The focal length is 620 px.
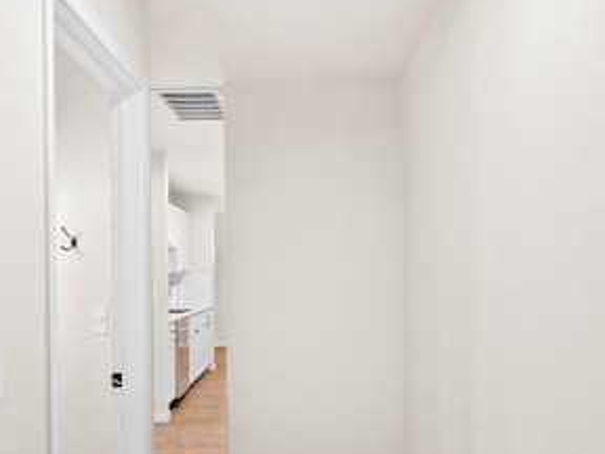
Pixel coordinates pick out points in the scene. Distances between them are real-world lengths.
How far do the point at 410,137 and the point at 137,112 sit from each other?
1508 mm

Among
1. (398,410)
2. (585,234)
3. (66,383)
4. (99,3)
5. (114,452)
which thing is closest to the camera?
(585,234)

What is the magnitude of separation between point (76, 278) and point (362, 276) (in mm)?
1612

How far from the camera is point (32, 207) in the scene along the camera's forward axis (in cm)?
144

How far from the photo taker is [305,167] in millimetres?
3693

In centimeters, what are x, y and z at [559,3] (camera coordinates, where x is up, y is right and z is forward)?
(49, 57, 145)

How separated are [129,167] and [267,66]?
1.30 metres

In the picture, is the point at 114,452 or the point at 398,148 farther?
the point at 398,148

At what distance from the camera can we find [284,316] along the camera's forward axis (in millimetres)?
3653

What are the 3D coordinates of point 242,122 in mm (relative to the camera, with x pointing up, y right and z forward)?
(601, -358, 3727)

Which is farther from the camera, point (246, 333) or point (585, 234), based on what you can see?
point (246, 333)

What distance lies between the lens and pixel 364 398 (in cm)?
359

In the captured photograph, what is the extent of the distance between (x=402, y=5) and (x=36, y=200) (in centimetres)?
178

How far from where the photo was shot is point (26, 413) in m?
1.36

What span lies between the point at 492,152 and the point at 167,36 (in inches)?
65.8

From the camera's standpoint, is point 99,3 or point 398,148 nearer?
point 99,3

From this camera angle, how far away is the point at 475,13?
211 centimetres

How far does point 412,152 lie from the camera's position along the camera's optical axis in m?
3.26

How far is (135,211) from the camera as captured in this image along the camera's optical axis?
7.73ft

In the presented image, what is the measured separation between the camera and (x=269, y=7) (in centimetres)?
263

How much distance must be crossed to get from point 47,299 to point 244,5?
5.22ft

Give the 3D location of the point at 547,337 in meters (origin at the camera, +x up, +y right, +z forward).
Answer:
(-0.27, 0.59, 1.50)

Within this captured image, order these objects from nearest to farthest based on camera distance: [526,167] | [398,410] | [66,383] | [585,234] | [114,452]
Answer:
[585,234], [526,167], [114,452], [66,383], [398,410]
